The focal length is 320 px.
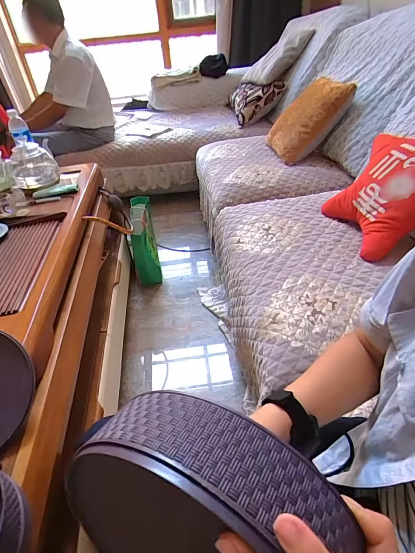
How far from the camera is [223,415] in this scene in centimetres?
19.9

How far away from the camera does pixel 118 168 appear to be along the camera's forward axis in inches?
82.31

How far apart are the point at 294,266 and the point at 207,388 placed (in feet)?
1.713

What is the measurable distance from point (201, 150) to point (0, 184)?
112.1cm

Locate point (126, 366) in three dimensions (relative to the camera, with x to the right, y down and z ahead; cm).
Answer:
(-29.9, 33.0, 117.2)

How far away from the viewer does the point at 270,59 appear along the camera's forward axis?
214.7 cm

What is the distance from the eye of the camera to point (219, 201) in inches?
53.05

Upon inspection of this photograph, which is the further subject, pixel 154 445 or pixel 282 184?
pixel 282 184

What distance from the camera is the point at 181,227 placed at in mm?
1972

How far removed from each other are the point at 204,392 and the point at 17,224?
79.3 centimetres

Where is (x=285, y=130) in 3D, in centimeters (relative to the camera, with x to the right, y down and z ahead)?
(37.5, -70.1, 153.6)

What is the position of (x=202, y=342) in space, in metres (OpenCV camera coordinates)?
(-0.018, 0.258, 1.252)

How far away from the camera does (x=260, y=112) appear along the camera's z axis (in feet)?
6.983

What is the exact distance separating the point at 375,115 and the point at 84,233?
1207mm

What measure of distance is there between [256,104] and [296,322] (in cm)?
187.5

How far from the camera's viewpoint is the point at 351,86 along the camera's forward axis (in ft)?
4.378

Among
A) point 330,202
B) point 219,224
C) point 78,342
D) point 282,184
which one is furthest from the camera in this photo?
point 282,184

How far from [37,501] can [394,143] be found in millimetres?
1237

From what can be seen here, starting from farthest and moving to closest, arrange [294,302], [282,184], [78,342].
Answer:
[282,184] → [294,302] → [78,342]

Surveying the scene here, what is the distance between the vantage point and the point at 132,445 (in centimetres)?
18.6

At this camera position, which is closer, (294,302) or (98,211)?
(294,302)

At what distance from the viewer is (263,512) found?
0.158 metres

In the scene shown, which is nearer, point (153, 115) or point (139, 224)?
point (139, 224)
